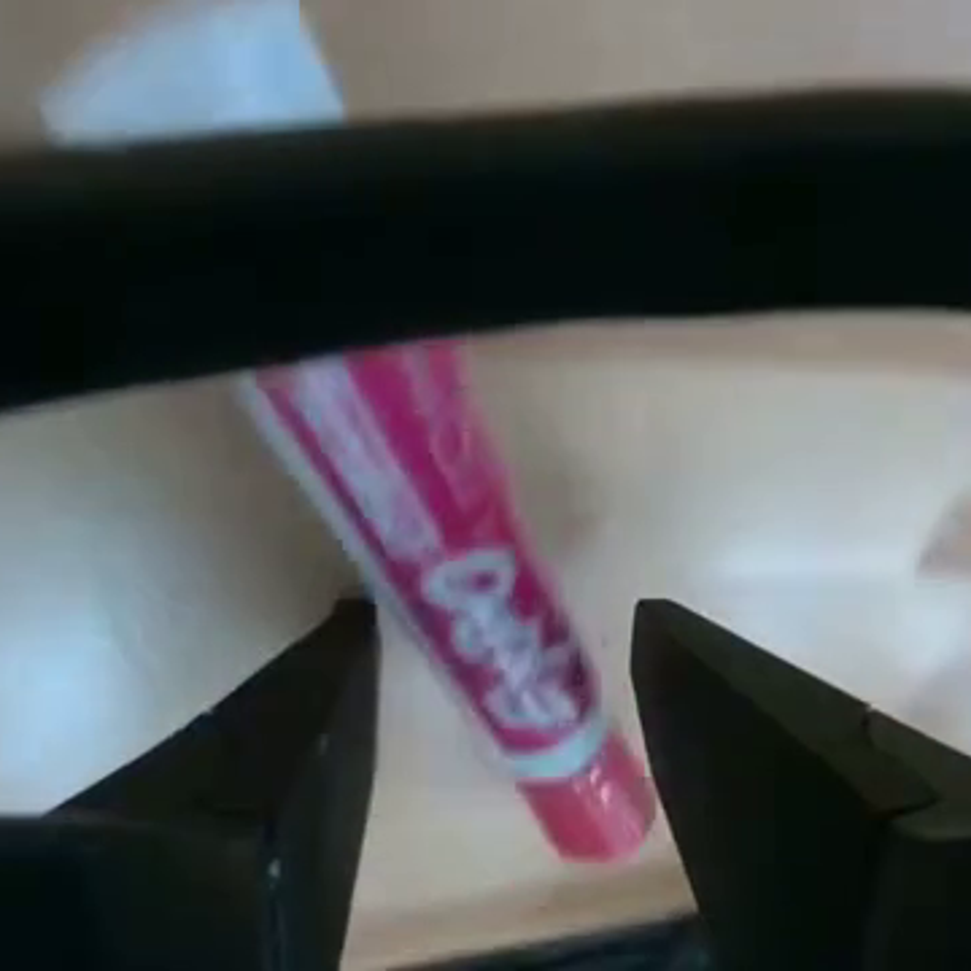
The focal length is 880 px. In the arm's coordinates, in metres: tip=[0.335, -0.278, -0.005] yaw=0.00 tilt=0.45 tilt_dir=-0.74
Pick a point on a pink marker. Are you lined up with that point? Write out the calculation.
Pink marker: pixel (443, 556)
Going straight down, the gripper lands at: (515, 645)
Gap right in the image ~ -0.012 m
Gap up in the image ~ 0.026 m
Image right, in the arm's axes = (cos(yaw), sin(yaw)) = (cos(0.00), sin(0.00)) = (1.000, 0.000)
Image up, in the arm's axes = (-sin(yaw), cos(yaw)) = (0.000, 1.000)
Move = gap right * image right + gap up * image up = -0.012 * (1.000, 0.000) + 0.026 * (0.000, 1.000) = (-0.012, 0.026) m
Target = tip + move = (0.335, -0.278) + (-0.012, 0.026) = (0.323, -0.252) m
Distance to move = sqrt((-0.012)**2 + 0.026**2) = 0.029 m
Lined up (within 0.02 m)? 0.029 >= 0.02, so no
